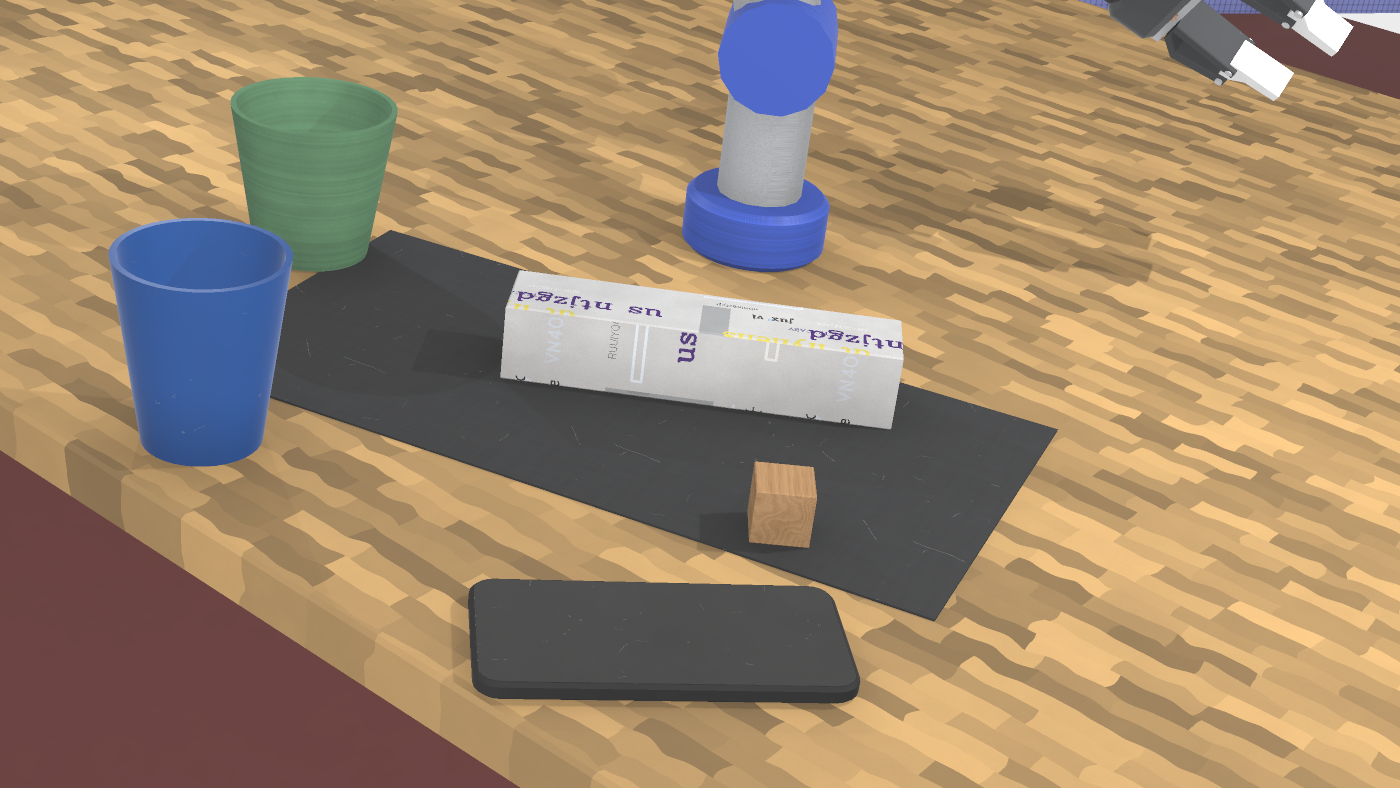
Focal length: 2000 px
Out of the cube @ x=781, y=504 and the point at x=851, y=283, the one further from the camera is the point at x=851, y=283.
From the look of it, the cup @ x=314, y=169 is 105.0 cm from the camera.
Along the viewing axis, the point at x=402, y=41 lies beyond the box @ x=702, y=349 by 46.1 cm.
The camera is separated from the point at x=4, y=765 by 205.5 cm.
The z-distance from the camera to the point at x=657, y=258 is 115.9 cm.
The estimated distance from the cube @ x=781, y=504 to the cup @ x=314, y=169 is 33.6 cm.
